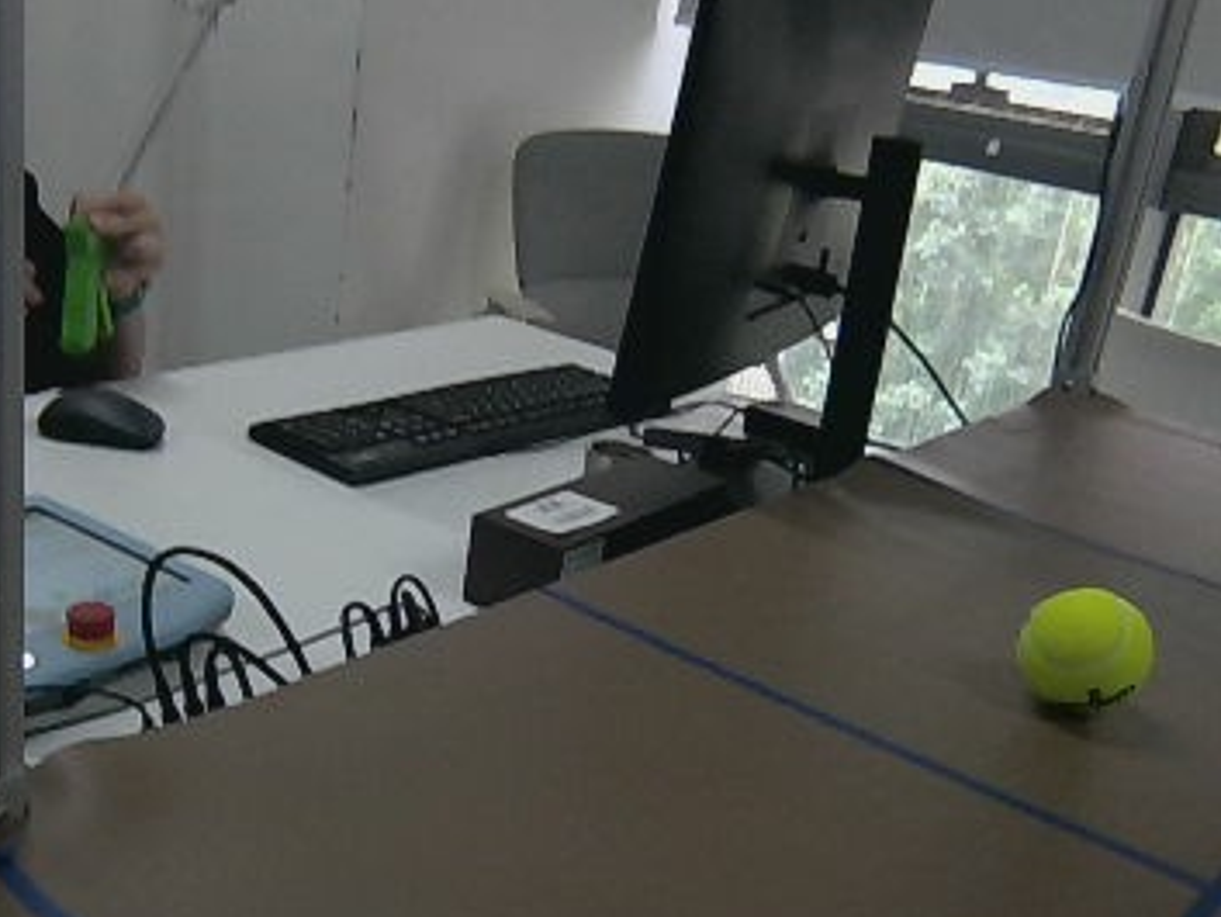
(1) The tennis ball at column 1084, row 652 is how far from the camera in metres?
Solution: Roughly 0.894 m.
(2) the tennis ball at column 1084, row 652, width
[metres]
Solution: Roughly 0.072 m.
